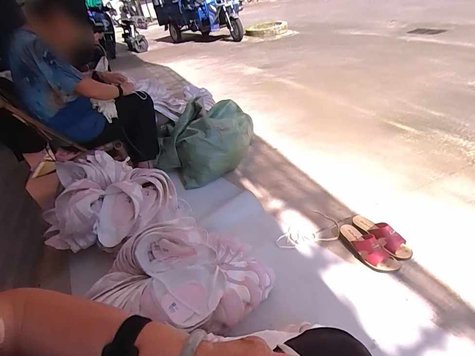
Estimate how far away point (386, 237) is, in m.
0.965
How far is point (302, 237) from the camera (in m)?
1.067
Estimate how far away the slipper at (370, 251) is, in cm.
96.0
